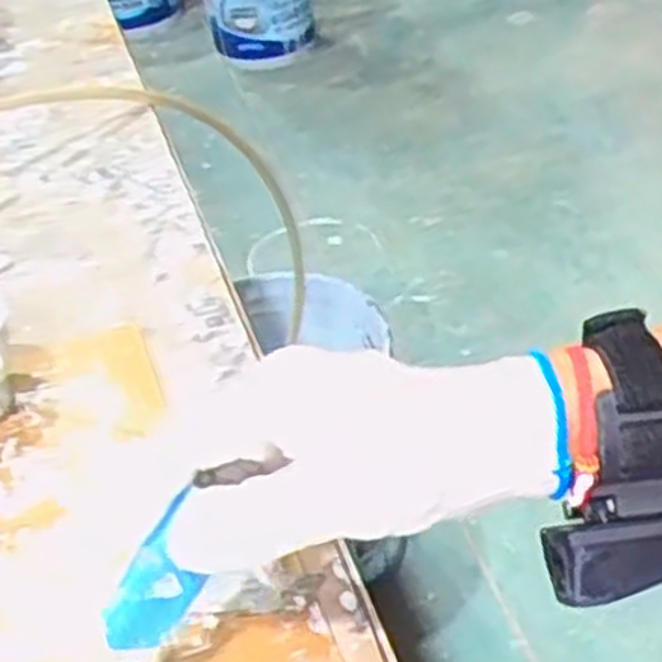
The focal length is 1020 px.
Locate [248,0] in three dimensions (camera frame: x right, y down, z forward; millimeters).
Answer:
(-211, -849, 2638)

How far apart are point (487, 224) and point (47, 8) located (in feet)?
3.901

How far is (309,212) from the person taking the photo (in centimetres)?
207.1

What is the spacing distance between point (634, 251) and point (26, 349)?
1394 mm

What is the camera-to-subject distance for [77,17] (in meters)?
0.913

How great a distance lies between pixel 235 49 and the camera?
108.62 inches

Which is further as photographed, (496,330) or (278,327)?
(496,330)

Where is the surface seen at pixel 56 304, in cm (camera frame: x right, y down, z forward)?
(-15.0, -1.4, 56.3)

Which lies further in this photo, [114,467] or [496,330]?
[496,330]

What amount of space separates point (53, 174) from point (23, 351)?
196 mm

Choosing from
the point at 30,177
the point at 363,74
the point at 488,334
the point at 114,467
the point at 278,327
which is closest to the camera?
the point at 114,467

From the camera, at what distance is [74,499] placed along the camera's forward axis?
1.434 feet

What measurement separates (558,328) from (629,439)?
1.373 m

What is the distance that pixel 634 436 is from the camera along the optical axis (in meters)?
0.327

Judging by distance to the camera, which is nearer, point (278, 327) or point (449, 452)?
point (449, 452)

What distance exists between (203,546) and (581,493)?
124 millimetres

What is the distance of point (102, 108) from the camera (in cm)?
73.9

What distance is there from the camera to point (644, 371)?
32.9 centimetres

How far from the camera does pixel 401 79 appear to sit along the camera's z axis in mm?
2554

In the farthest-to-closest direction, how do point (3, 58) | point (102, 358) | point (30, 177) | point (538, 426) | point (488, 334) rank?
point (488, 334) > point (3, 58) > point (30, 177) > point (102, 358) > point (538, 426)

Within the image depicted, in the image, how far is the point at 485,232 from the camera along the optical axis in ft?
6.372

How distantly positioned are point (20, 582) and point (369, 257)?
1568 millimetres

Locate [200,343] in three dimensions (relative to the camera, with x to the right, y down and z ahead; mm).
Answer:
(-67, 7, 524)
